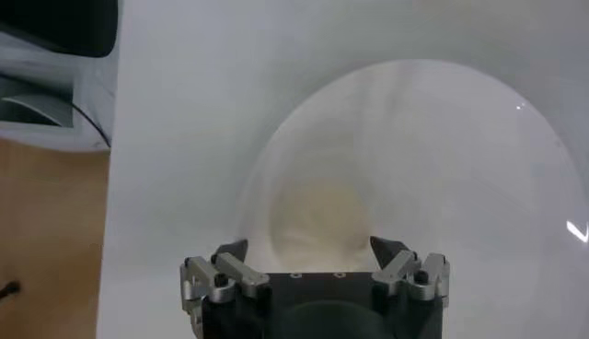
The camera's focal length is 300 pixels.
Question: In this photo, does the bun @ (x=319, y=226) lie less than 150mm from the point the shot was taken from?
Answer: no

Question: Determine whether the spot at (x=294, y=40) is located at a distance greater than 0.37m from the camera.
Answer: no

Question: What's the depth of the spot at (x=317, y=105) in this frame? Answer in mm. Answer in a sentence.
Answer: The spot at (x=317, y=105) lies at roughly 234mm from the camera.

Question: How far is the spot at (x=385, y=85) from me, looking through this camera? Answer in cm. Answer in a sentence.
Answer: The range from the camera to the spot at (x=385, y=85) is 24.4cm.

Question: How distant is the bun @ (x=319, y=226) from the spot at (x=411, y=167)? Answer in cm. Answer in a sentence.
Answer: The real-world distance between the spot at (x=411, y=167) and the bun @ (x=319, y=226) is approximately 9.6cm.

